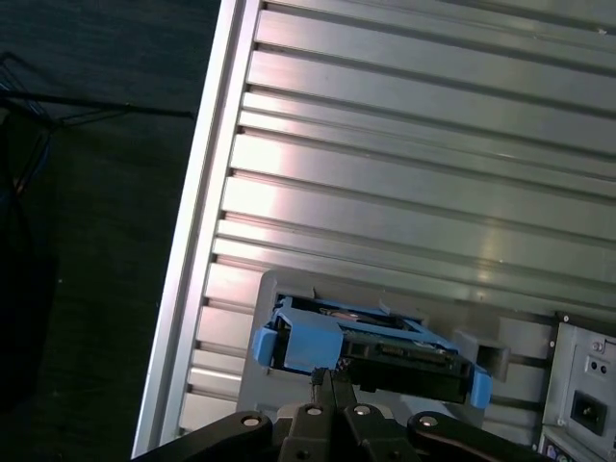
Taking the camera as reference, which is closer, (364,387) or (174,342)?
(364,387)

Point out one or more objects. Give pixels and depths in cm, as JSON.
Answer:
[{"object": "disk", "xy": [366, 351], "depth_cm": 19.0}]

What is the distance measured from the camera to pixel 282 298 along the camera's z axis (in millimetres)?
301

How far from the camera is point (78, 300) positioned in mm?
1155

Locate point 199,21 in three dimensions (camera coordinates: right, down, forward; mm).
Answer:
(-344, -676, 1194)

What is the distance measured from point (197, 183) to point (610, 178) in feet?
1.248

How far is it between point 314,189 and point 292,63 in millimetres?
118

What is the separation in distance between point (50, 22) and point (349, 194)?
4.492 feet

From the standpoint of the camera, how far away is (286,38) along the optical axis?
0.349 m

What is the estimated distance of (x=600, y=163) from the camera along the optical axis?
34.9 centimetres

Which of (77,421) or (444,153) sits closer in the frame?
(444,153)

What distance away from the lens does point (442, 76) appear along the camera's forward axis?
34.9cm

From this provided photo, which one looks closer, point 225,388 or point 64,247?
point 225,388

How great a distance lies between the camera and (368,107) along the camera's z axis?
348 millimetres

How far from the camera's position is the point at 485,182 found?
347mm

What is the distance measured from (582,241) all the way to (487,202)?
0.096 meters

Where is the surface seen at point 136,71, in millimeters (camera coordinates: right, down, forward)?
(-544, -517, 1192)

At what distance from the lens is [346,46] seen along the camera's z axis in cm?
34.9
